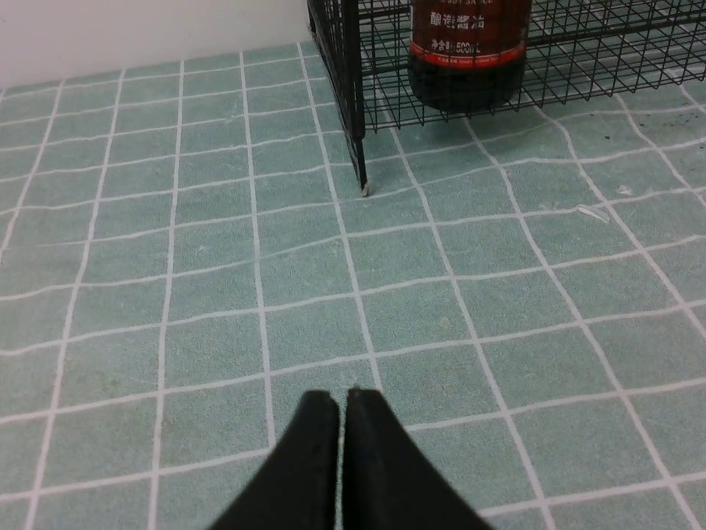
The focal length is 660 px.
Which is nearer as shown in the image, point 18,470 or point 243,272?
point 18,470

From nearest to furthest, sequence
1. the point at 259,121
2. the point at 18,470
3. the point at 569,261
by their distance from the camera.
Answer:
the point at 18,470 → the point at 569,261 → the point at 259,121

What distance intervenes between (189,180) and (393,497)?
37.4 centimetres

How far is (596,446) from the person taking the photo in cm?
26.5

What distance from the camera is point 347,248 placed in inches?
14.43

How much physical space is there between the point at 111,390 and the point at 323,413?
22.2cm

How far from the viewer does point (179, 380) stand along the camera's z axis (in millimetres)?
299

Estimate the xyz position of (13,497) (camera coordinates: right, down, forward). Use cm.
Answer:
(-13.3, 9.1, 25.6)

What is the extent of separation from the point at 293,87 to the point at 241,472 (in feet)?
1.12

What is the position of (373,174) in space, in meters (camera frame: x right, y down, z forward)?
(0.013, -0.057, 0.422)

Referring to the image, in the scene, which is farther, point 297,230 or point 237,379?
point 297,230

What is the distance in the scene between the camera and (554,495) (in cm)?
25.0

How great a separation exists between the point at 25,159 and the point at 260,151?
0.548ft

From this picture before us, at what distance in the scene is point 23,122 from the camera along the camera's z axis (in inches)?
19.77

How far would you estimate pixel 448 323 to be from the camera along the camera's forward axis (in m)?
0.32

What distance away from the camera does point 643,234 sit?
36.5 cm

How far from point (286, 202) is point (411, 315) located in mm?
122

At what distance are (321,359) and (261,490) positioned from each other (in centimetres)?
22.4

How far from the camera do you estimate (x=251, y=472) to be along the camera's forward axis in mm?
262

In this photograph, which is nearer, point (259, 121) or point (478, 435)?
point (478, 435)

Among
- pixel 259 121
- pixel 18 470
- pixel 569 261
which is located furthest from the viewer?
pixel 259 121

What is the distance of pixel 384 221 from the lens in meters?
0.38

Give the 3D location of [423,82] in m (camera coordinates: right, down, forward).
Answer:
(0.042, -0.109, 0.399)
